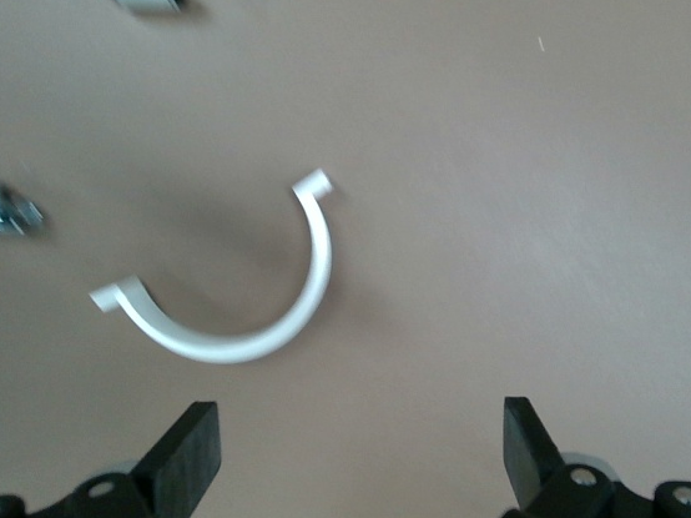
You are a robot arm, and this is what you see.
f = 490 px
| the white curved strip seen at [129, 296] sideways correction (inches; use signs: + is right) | -7.4 |
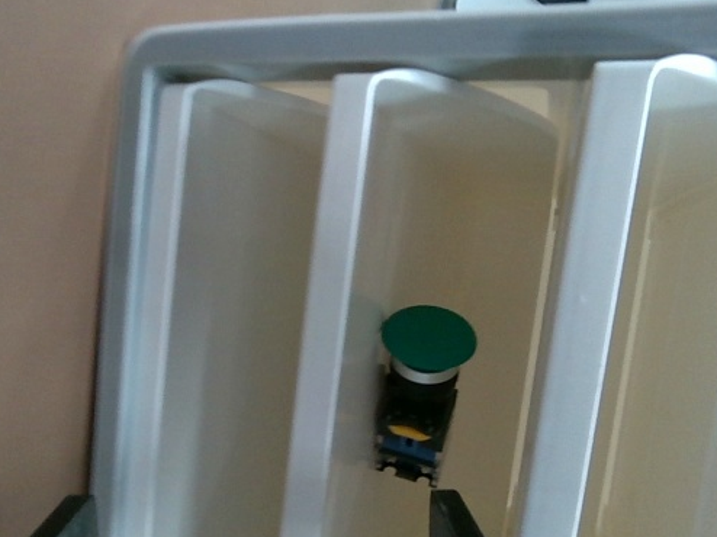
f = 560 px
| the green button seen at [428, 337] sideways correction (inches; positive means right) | 2.4 |
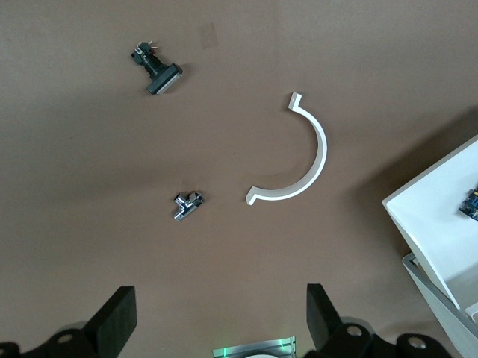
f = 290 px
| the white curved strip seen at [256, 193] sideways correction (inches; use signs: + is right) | 1.4 |
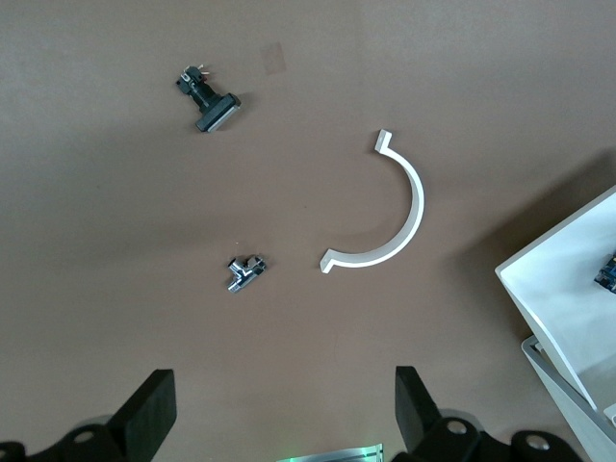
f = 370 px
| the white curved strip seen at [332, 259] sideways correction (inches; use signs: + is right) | 1.5 |
